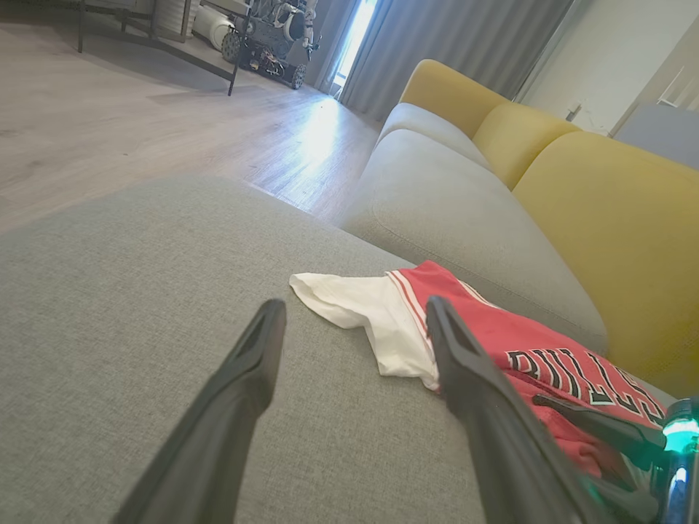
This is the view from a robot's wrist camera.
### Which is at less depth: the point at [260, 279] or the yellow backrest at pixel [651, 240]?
the point at [260, 279]

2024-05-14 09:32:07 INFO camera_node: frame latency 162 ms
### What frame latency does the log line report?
The log line reports a frame latency of 162 ms.

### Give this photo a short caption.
A gripper's view of a living room sofa

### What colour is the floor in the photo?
The floor is a light, pale brown wood colour.

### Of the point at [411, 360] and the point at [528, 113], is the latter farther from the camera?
yes

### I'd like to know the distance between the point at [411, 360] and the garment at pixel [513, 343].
approximately 10.7cm

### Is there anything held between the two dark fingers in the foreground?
No, there is nothing held between the two dark fingers.

